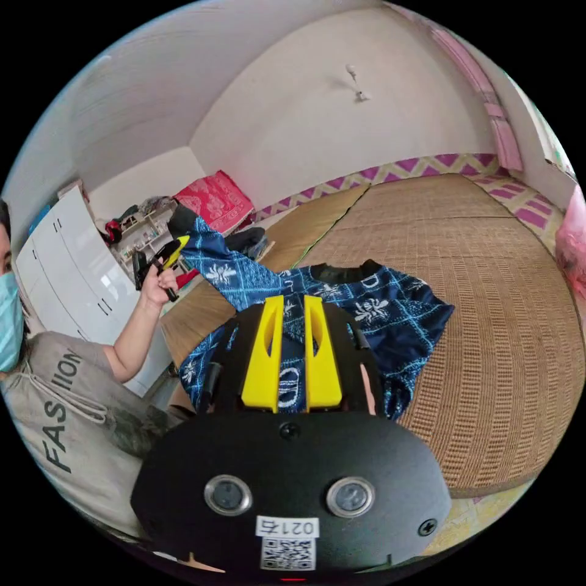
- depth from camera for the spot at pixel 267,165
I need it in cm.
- 222.4 cm
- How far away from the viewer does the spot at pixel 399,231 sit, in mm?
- 636 mm
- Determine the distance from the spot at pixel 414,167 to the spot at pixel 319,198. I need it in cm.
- 128.6 cm
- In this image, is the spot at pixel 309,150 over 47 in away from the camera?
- yes
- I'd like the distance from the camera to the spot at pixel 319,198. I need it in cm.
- 212.7 cm
